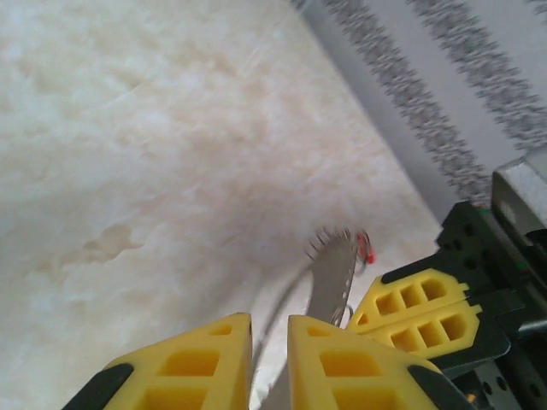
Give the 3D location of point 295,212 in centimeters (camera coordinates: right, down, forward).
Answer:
(3.5, 0.6, 43.3)

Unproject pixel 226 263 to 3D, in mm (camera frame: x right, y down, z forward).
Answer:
(-41, 56, 336)

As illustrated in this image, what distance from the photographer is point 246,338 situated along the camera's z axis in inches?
3.09

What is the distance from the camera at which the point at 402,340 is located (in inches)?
6.38

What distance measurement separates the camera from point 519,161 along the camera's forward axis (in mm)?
122

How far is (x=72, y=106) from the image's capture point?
318 millimetres

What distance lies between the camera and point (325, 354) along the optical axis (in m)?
0.07

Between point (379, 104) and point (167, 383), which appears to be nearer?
point (167, 383)

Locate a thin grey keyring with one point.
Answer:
(332, 272)

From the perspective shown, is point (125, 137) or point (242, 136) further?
point (242, 136)

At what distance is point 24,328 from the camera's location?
22.0 cm

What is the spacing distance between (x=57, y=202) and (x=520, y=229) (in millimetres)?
305

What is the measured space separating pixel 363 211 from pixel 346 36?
47.7 centimetres

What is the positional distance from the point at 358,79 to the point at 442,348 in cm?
74.0

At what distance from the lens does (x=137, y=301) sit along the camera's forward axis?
270mm

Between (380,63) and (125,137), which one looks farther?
(380,63)

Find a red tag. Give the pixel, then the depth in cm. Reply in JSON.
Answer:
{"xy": [367, 248], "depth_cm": 48.6}

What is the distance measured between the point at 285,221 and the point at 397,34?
54.3 centimetres

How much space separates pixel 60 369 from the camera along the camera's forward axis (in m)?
0.22
